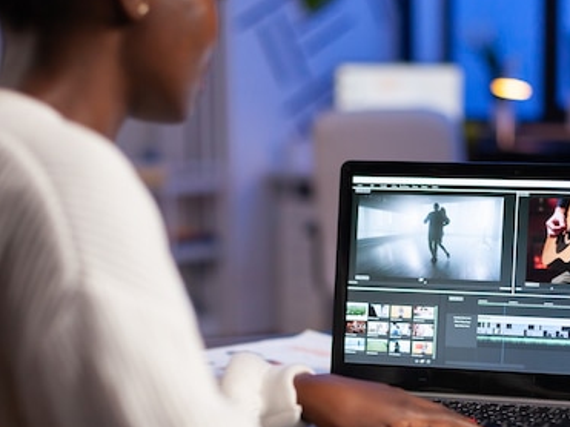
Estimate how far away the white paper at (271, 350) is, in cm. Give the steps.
Endpoints: (206, 353), (330, 352)
Real size ≈ 16.9 cm
Apparent size = √((330 - 206)² + (353 - 352)²) = 124 px
Focal length ≈ 1330 px
Distance from the camera = focal length × real size / apparent size = 1330 × 16.9 / 124 = 181.3 cm
